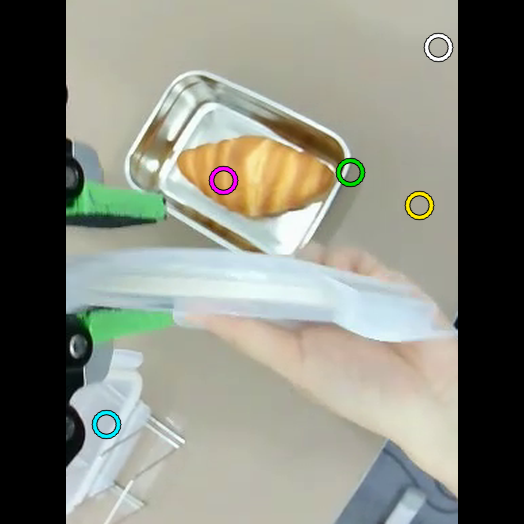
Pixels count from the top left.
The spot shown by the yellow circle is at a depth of 0.429 m.
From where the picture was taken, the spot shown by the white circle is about 0.439 m away.
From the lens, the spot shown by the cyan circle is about 0.430 m away.
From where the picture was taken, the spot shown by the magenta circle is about 0.428 m away.
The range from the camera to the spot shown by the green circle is 0.446 m.
